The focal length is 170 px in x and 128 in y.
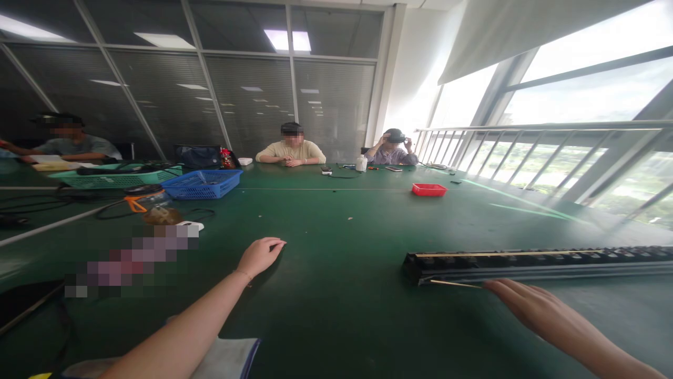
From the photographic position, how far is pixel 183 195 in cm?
74.0

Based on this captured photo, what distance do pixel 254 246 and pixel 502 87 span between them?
2.335 m

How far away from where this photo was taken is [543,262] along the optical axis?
14.42 inches

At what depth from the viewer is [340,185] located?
3.246ft

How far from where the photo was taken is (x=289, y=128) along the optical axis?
147.6 cm

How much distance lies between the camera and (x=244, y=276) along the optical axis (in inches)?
12.31

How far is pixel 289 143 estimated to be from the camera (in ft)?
5.188

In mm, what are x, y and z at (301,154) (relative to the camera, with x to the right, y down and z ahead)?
(-355, -508, 1674)

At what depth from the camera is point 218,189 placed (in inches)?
29.22

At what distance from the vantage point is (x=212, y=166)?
130.7 centimetres

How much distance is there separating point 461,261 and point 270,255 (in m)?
0.411

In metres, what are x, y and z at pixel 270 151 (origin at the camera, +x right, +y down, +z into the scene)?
(-0.638, -0.518, 1.599)

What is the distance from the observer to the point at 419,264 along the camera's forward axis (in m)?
0.333

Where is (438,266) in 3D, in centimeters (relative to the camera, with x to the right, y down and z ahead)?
(21.1, 20.4, 34.2)
